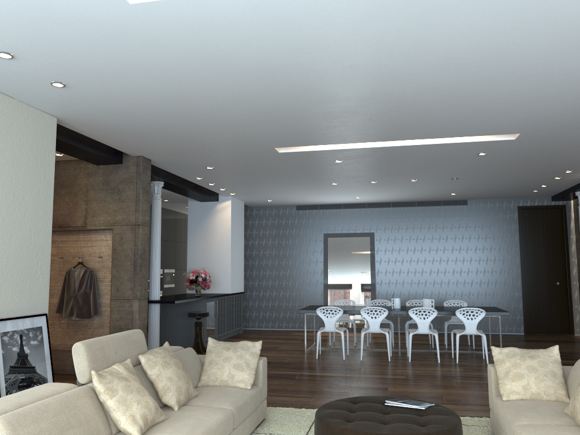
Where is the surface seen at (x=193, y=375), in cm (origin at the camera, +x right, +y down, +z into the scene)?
(-84, 137, 437)

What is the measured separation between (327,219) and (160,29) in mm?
9007

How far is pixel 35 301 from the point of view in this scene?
485cm

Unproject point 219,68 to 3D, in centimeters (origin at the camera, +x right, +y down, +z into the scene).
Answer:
(-56, -119, 400)

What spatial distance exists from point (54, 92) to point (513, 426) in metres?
4.55

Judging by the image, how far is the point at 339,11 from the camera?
3.13 m

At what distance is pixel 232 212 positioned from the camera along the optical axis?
425 inches

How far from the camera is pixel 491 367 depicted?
4.17 meters

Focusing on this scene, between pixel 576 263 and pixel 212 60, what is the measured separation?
1000cm

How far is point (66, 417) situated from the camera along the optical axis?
2.78m

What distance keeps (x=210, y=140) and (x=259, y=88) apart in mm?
1910

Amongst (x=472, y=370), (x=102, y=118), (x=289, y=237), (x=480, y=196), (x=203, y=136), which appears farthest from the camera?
(x=289, y=237)

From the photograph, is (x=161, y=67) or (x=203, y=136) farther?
(x=203, y=136)

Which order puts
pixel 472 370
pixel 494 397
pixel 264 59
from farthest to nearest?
pixel 472 370 → pixel 494 397 → pixel 264 59

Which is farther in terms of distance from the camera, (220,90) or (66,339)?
(66,339)

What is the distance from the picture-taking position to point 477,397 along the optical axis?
5.49 meters

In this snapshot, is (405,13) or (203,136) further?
(203,136)

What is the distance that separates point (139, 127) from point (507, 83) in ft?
12.5

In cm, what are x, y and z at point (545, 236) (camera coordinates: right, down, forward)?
(566, 42, 1112)

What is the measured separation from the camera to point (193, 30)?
11.1ft

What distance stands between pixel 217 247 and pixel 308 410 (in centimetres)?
611

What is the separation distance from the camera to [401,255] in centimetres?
1165

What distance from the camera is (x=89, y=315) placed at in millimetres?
6912
